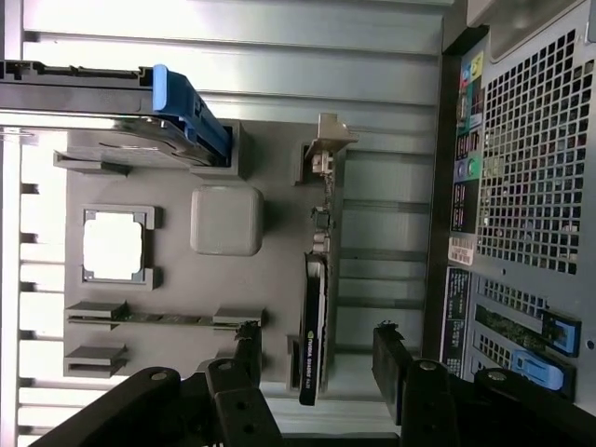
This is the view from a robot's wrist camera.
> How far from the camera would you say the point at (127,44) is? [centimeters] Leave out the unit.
29.1
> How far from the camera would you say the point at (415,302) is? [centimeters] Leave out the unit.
30.1
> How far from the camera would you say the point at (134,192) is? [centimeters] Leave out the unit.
28.8
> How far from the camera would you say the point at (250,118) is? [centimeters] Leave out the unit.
29.4
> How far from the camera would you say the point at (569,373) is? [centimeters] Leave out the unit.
15.6
